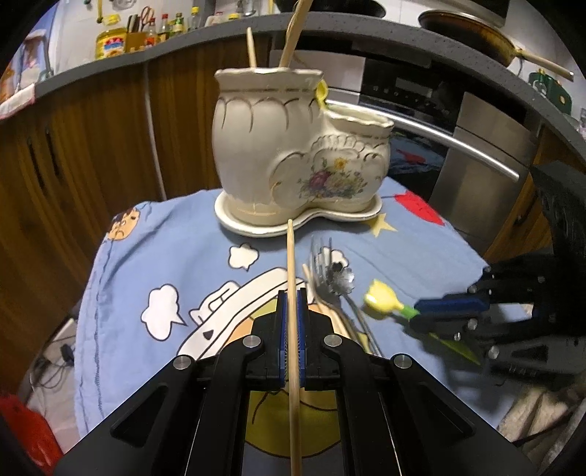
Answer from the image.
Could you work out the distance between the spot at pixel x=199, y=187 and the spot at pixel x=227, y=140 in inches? 24.1 inches
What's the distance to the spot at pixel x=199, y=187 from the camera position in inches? 27.1 inches
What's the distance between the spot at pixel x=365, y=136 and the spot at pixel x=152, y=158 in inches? 31.8 inches
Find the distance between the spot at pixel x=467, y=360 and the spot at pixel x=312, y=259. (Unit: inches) 6.8 inches
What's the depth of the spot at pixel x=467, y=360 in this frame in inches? 5.0 inches
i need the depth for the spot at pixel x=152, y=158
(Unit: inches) 26.8 inches
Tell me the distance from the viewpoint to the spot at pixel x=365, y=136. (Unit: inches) 6.8 inches
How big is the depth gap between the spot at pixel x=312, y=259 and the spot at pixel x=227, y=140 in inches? 2.4 inches
